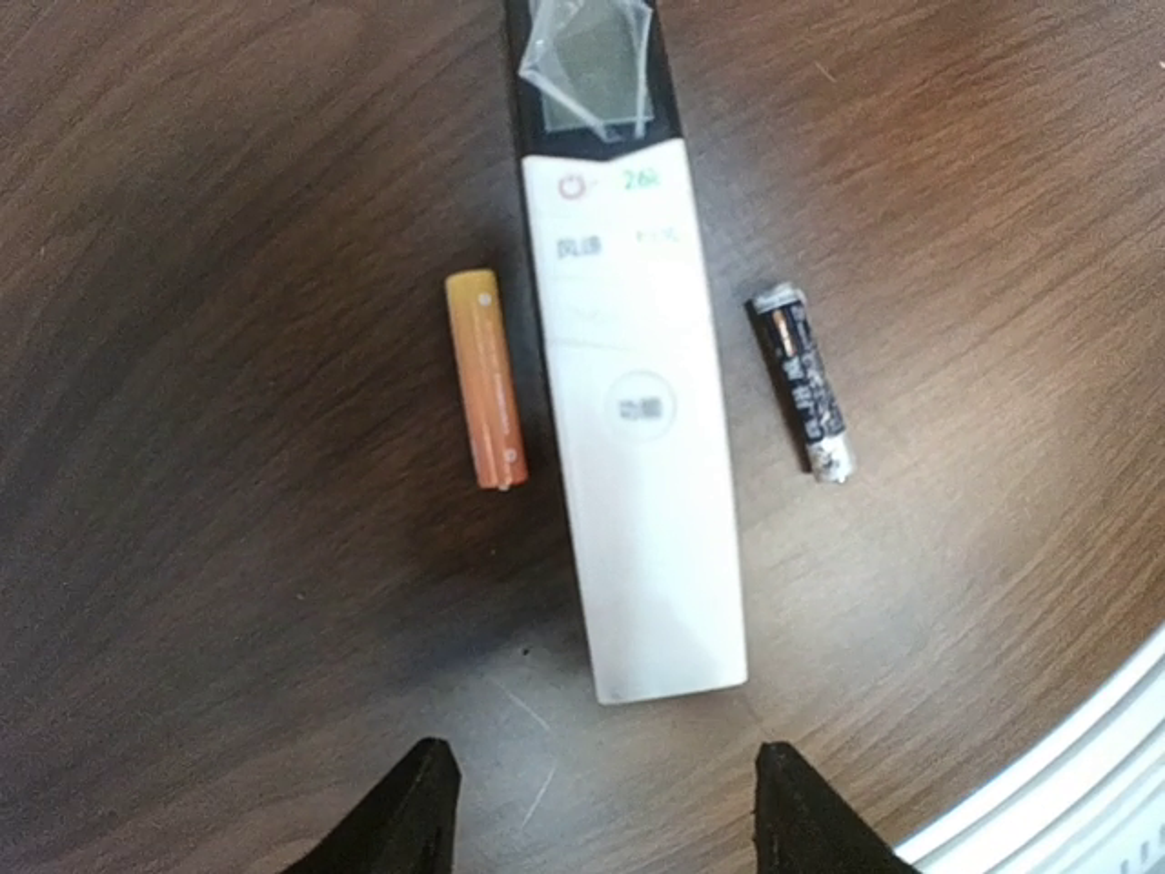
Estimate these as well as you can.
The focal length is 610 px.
[request] A person facing the same way as the camera: which side of the black pale-tipped battery located at (778,310) is the tiny orange battery located at (476,308) on for them, right or left?
[reply] left
[request] Is the list [the tiny orange battery located at (476,308), the black pale-tipped battery located at (778,310)] already sorted by image x from largest to smallest, with x growing rightward?
[reply] no
